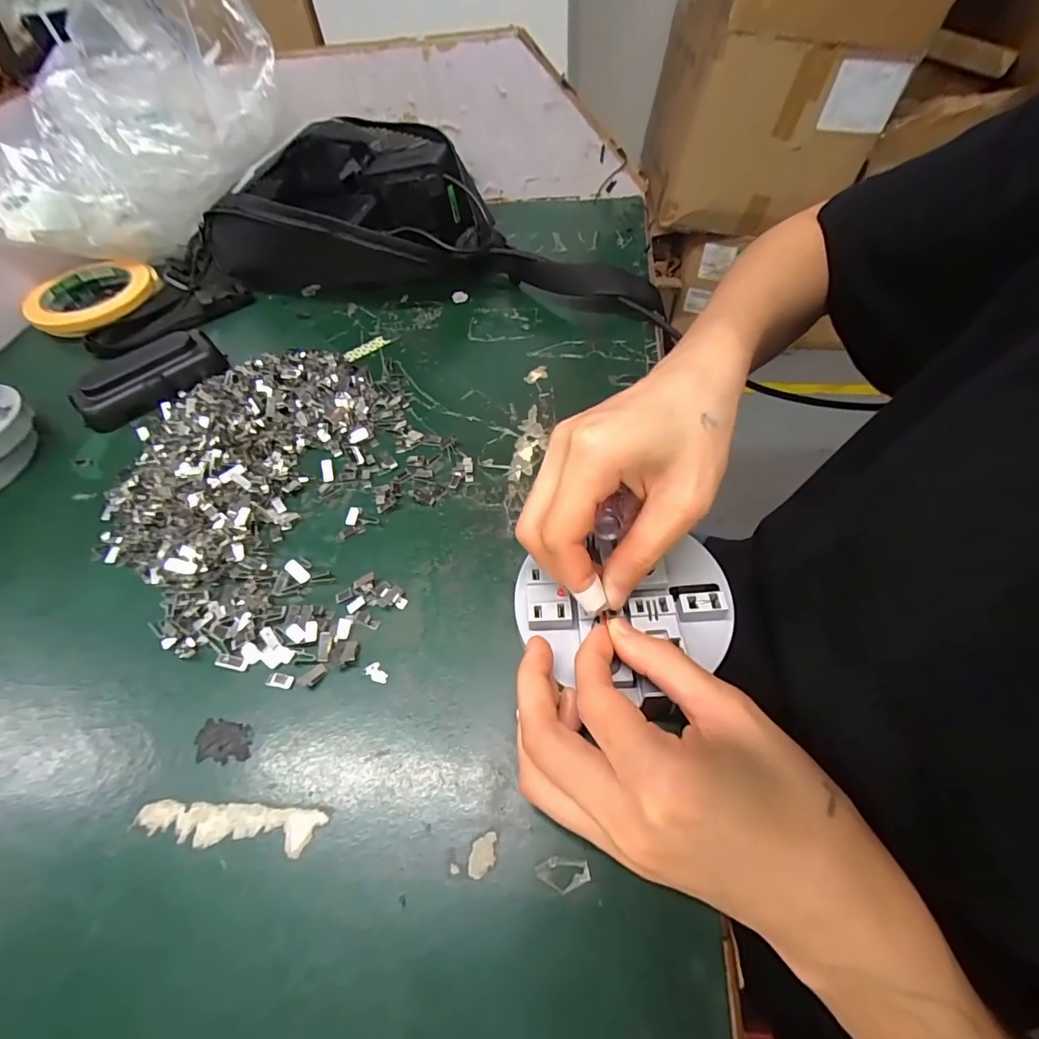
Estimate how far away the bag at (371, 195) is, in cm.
43.6
